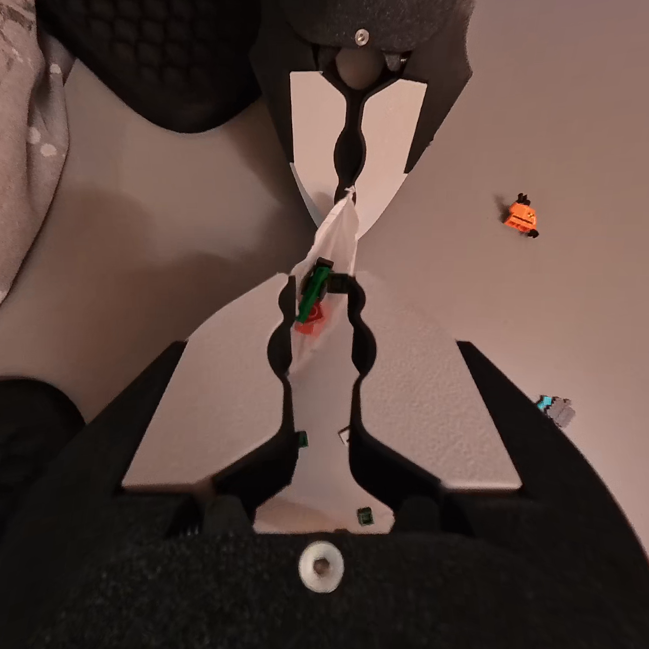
I need the actual distance from pixel <414, 27> to pixel <598, 412>, not the on-screen one. Report lengths in centimeters.
=> Roughly 23.9 centimeters.
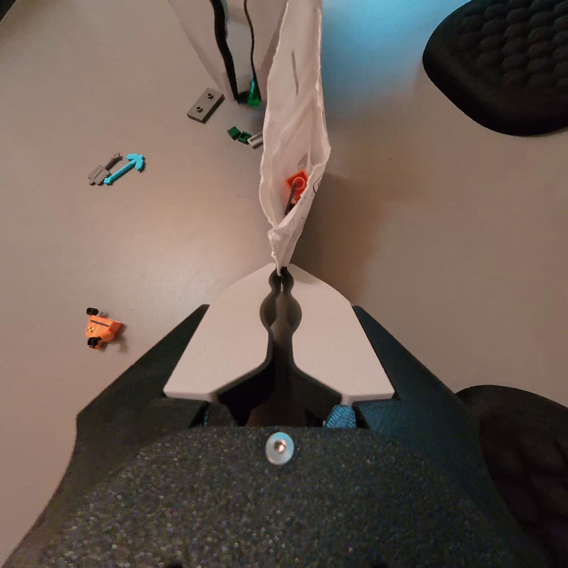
I need the actual distance from pixel <264, 242> to pixel <287, 57>, not the on-screen one. Report lengths in centimeters.
=> Roughly 9.5 centimeters.
